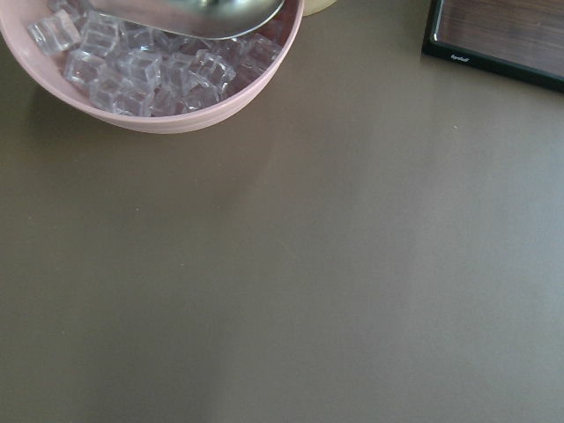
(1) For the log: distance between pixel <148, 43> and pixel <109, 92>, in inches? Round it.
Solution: About 2 inches
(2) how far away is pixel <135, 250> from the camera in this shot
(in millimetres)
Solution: About 326 millimetres
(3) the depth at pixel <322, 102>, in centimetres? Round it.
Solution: About 36 centimetres
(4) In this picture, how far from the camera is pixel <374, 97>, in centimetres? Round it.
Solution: About 37 centimetres
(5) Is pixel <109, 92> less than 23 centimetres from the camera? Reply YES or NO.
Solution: NO
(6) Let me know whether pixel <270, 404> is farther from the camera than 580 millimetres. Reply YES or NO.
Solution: NO
